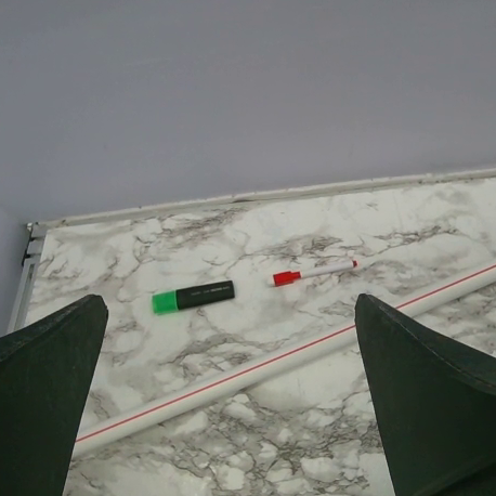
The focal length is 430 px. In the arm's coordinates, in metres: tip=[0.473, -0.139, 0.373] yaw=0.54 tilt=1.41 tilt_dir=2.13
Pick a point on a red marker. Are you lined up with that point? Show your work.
Red marker: at (287, 277)
Spot straight below the gripper: (292, 435)
Offset right in the image ≈ 0.004 m
Offset up in the image ≈ 0.180 m
Image right, in the arm's axes = (cos(yaw), sin(yaw)) = (cos(0.54), sin(0.54)) = (0.858, 0.514)
Image up, in the arm's axes = (-sin(yaw), cos(yaw)) = (-0.514, 0.858)
Move = offset right * image right + offset up * image up = 0.004 * (0.858, 0.514) + 0.180 * (-0.514, 0.858) = (-0.089, 0.156) m
Target = tip + move = (0.473, -0.139) + (-0.089, 0.156) = (0.384, 0.017) m
Length of the move = sqrt((-0.089)^2 + 0.156^2) = 0.180 m
Lined up (within 0.02 m)? 0.180 >= 0.02, so no
